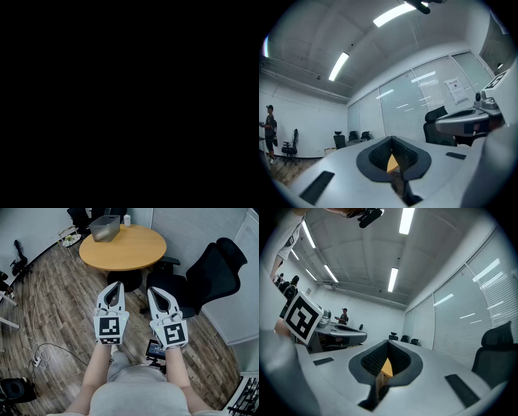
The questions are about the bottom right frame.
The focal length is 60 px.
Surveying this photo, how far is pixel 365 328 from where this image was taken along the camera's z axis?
3.156 meters

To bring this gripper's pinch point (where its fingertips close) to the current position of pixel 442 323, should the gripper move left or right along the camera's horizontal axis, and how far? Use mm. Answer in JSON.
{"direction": "right", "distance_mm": 1056}

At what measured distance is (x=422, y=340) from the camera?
141.6 centimetres

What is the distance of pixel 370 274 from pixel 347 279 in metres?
1.890

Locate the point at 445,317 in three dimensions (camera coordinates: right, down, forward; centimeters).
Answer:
(108.2, 12.5, 93.2)

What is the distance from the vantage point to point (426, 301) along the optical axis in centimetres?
173.1

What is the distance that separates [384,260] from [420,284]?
1.840m

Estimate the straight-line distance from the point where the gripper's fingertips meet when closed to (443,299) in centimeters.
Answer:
152.6

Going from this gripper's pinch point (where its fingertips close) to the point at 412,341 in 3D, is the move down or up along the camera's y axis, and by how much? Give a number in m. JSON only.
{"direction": "down", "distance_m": 0.879}

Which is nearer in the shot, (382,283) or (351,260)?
(351,260)

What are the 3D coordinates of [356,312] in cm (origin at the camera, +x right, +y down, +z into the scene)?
(-193.5, 9.4, 337.0)

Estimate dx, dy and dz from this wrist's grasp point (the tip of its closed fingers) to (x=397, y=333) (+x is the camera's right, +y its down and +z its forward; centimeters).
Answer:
(45.5, 117.5, 307.0)

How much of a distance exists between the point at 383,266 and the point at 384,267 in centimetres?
5.8

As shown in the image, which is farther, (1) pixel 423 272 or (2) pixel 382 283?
(2) pixel 382 283

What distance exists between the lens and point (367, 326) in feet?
10.478

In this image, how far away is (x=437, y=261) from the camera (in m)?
1.255

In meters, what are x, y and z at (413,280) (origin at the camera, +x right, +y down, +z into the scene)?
(1.159, -1.448, 2.661)

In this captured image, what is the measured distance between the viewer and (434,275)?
4.577ft

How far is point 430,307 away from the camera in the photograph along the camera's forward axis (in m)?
1.451

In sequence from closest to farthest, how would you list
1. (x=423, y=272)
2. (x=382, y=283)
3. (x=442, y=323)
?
1. (x=442, y=323)
2. (x=423, y=272)
3. (x=382, y=283)

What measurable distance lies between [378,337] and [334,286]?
4.352m

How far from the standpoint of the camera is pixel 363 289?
3.776m

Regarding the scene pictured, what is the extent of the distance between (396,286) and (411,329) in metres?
2.416

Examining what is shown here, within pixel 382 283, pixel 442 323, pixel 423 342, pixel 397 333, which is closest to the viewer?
pixel 442 323

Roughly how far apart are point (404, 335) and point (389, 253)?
10.870ft

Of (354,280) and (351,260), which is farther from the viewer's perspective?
(354,280)

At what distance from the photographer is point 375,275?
301.8 cm
